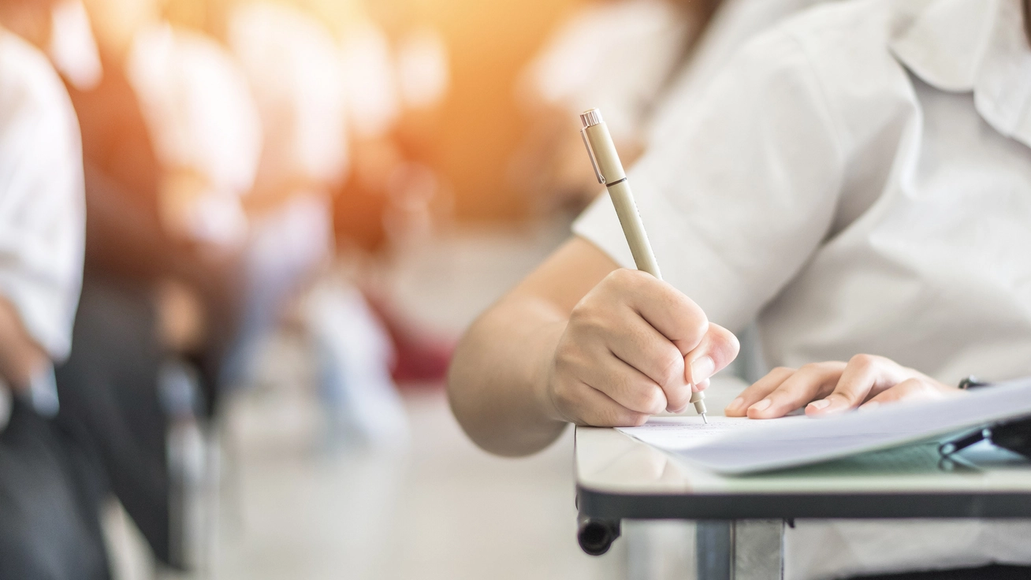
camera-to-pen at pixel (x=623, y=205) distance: 45.7 centimetres
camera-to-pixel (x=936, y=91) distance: 57.9 centimetres
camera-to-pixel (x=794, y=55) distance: 57.1 centimetres
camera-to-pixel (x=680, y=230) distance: 56.6 centimetres
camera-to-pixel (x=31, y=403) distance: 56.5 centimetres
